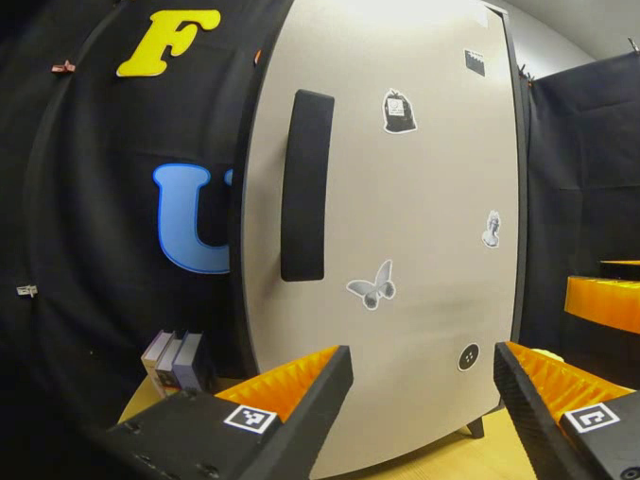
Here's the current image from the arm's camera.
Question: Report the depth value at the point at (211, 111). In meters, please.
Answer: 0.738 meters

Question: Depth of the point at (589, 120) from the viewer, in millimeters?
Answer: 771 millimeters

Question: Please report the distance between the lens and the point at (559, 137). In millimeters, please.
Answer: 936 millimeters

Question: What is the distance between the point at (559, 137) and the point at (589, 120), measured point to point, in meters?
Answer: 0.179 meters

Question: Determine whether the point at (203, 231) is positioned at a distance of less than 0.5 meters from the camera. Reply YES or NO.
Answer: NO

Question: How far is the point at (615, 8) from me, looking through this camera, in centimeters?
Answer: 60.0 centimeters

